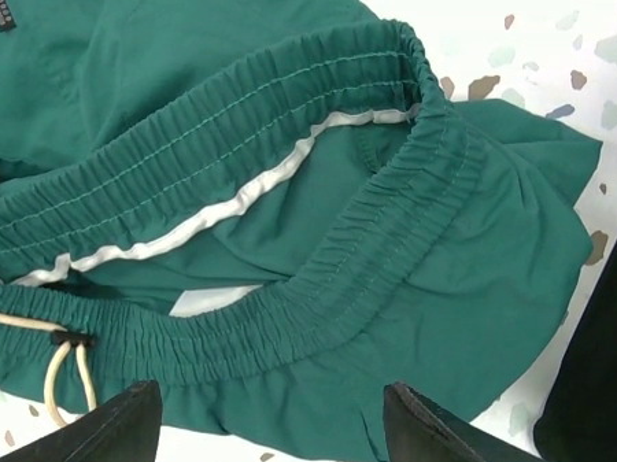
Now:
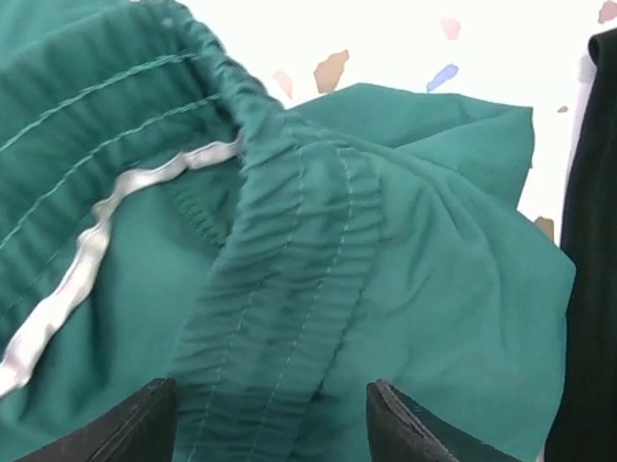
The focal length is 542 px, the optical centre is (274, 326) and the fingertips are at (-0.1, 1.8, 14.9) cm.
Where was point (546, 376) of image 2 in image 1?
[549, 306]
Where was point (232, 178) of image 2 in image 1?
[396, 135]
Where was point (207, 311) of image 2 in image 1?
[363, 200]
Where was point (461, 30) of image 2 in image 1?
[585, 85]
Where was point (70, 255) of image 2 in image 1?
[289, 150]
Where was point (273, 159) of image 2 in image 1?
[432, 118]
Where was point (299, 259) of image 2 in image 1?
[426, 182]
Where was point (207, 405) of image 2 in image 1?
[340, 264]
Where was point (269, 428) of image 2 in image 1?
[370, 292]
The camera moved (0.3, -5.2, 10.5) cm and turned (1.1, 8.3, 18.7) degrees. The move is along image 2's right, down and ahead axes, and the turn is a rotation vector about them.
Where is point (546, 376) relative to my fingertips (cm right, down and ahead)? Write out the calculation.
Match in image 1: (549, 306)
Lens distortion: small
Without the rotation = (549, 306) rotated by (-1.1, -8.3, -18.7) degrees = (440, 247)
Shift in y = 247 - 376 = -129 px
Pixels from centre = 247 - 326 = -79 px
Depth = (focal length × move down - pixels from centre × move ahead) / shift = (542 × (-5.2) - (-79) × 10.5) / (-129) = (-2818.4 - (-829.5)) / (-129) = -1988.9 / (-129) = 15.4 cm
Right of the camera = (x - centre x) × depth / focal length = (546 - 274) × 15.4 / 542 = 7.7 cm
Down from the camera = (y - centre y) × depth / focal length = (376 - 326) × 15.4 / 542 = 1.4 cm
Offset = (right, down, depth) - fingertips = (7.7, 1.4, 15.4) - (-0.1, 1.8, 14.9) = (7.8, -0.4, 0.5) cm
Between the fingers? no
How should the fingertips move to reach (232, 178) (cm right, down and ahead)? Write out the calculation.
Match in image 1: (396, 135)
Lens distortion: small
Without the rotation = (396, 135) rotated by (-1.1, -8.3, -18.7) degrees = (252, 133)
Shift in y = 133 - 178 = -45 px
Pixels from centre = 133 - 326 = -193 px
Depth = (focal length × move down - pixels from centre × move ahead) / shift = (542 × (-5.2) - (-193) × 10.5) / (-45) = (-2818.4 - (-2026.5)) / (-45) = -791.9 / (-45) = 17.6 cm
Right of the camera = (x - centre x) × depth / focal length = (232 - 274) × 17.6 / 542 = -1.4 cm
Down from the camera = (y - centre y) × depth / focal length = (178 - 326) × 17.6 / 542 = -4.8 cm
Offset = (right, down, depth) - fingertips = (-1.4, -4.8, 17.6) - (-0.1, 1.8, 14.9) = (-1.3, -6.6, 2.7) cm
Between the fingers? no
